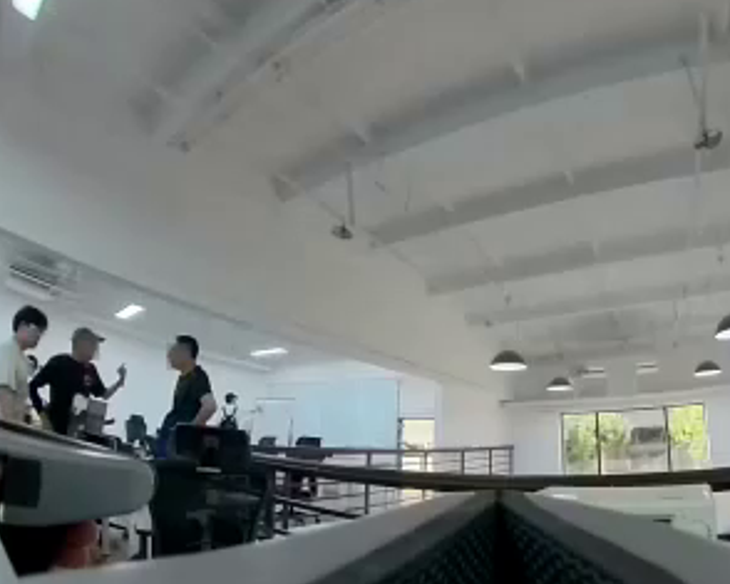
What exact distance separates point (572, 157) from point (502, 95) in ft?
3.59

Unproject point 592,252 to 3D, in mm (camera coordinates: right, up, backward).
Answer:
(2905, 565, -4243)

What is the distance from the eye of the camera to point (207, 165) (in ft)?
12.43

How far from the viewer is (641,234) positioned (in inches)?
146.21

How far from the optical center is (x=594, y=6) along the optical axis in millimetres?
1705

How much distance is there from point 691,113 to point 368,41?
2637mm

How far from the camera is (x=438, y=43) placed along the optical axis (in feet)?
7.57

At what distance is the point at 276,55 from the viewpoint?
2272 millimetres

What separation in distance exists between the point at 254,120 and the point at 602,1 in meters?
2.79

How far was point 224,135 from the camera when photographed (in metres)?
3.40

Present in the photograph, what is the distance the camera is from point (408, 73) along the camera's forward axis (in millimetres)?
2599

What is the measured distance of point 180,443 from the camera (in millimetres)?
1361

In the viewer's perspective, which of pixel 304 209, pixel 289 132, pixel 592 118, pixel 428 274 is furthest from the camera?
pixel 428 274

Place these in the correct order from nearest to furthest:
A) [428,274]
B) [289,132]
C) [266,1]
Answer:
[266,1] < [289,132] < [428,274]

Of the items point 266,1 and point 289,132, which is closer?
point 266,1

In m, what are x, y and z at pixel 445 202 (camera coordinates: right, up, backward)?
(0.871, 1.022, -4.146)

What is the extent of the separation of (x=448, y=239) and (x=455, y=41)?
110.81 inches

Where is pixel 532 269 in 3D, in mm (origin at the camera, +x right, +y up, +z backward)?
(2252, 330, -4757)

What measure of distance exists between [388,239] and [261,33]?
9.393 feet

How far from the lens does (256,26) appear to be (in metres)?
2.23

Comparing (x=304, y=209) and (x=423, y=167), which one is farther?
(x=304, y=209)

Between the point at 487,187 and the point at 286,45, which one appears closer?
the point at 286,45

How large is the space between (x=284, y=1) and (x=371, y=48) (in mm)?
675
